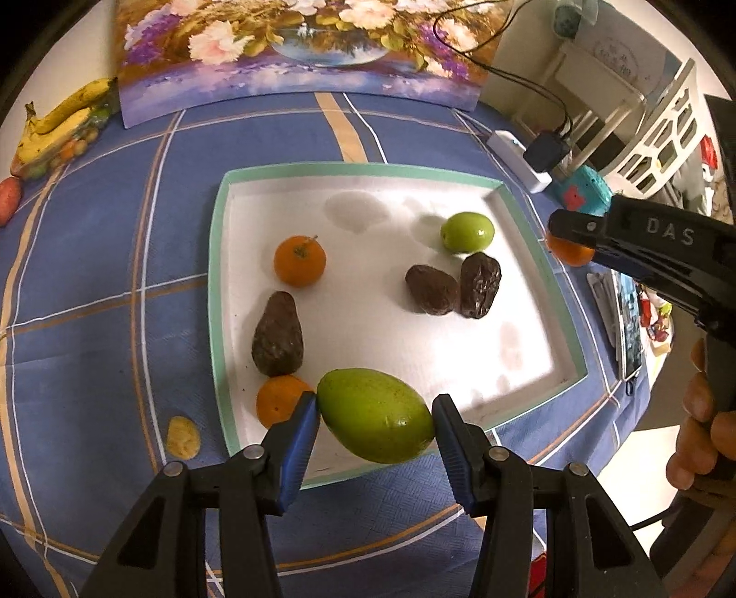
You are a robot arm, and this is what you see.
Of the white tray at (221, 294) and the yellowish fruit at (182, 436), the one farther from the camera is the white tray.
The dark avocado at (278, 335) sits 15 cm from the camera.
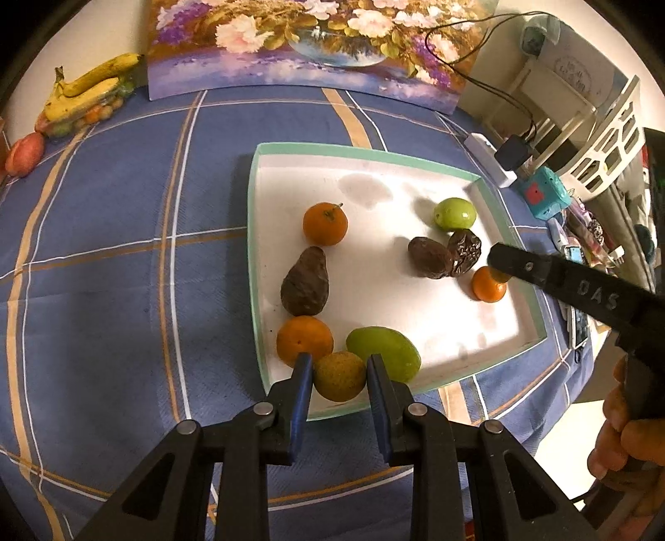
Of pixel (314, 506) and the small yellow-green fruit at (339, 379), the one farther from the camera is pixel (314, 506).
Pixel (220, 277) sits 18 cm from the camera.
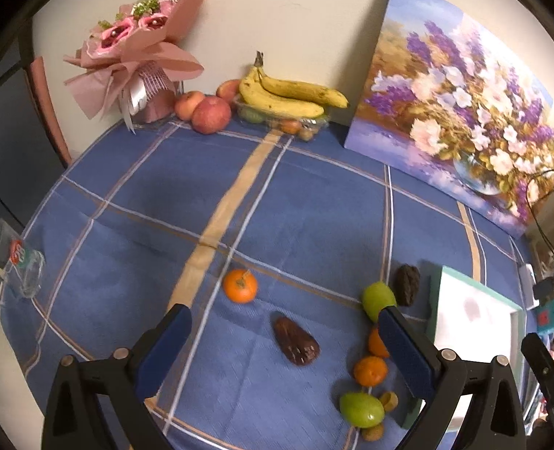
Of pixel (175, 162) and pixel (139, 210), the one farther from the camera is pixel (175, 162).
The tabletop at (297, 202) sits 31 cm from the camera.
